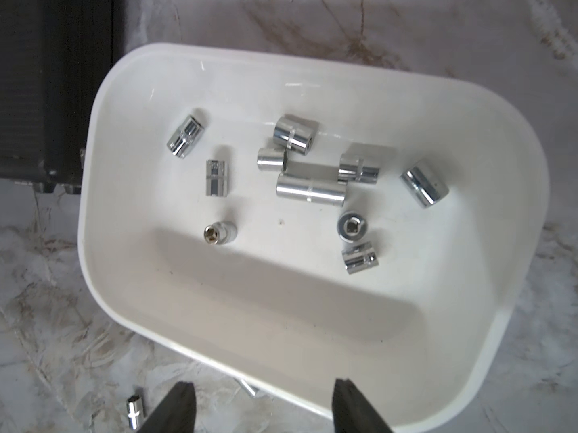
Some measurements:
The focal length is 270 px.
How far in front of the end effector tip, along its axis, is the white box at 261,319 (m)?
I'd say 0.102 metres.
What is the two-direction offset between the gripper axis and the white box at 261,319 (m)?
You'd move 0.004 metres left and 0.059 metres down.
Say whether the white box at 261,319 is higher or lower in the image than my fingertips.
In the image, the white box at 261,319 appears higher than the fingertips.
